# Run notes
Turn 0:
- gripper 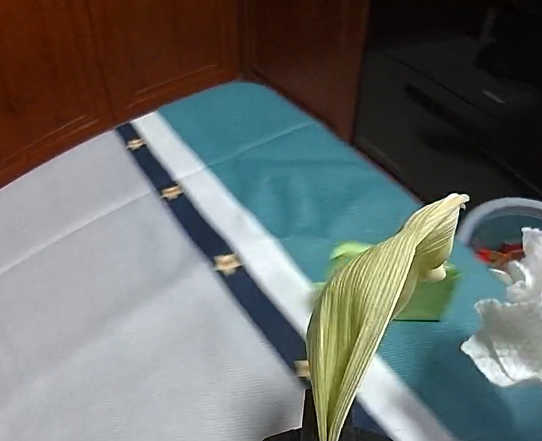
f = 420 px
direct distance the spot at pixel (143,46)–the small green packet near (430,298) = 1083 millimetres
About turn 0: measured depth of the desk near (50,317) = 258 millimetres
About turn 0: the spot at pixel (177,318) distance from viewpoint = 254 millimetres
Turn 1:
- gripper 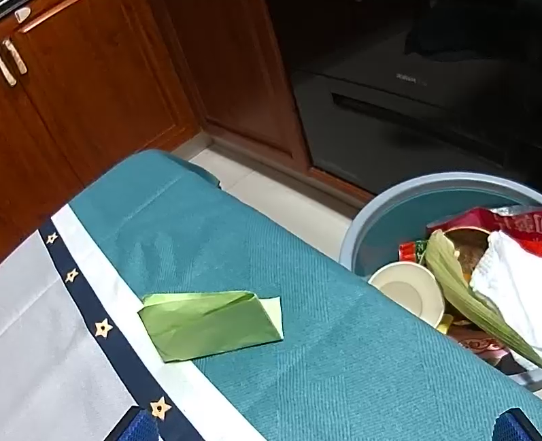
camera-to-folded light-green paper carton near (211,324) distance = 239 millimetres
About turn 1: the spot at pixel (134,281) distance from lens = 329 millimetres
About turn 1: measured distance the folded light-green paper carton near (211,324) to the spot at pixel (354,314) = 88 millimetres
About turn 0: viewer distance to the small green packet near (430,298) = 230 millimetres
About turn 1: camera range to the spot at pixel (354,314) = 249 millimetres
